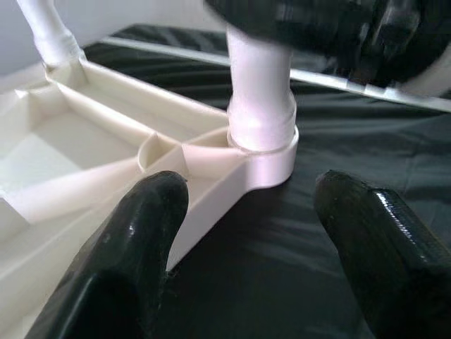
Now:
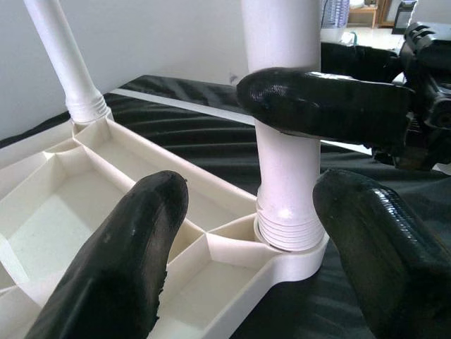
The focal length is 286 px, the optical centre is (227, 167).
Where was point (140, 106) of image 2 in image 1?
[130, 54]
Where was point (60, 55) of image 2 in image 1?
out of view
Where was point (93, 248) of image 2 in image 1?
on the gripper
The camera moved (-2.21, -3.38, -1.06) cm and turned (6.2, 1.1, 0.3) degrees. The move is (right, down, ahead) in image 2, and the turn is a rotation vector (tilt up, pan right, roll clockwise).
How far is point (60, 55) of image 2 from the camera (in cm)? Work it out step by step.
Same point in image 1: out of view, so can't triangulate
Depth ≈ 32.7 cm
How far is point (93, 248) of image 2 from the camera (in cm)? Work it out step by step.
Same point in image 1: it moves with the camera, so can't triangulate
Depth ≈ 6.1 cm
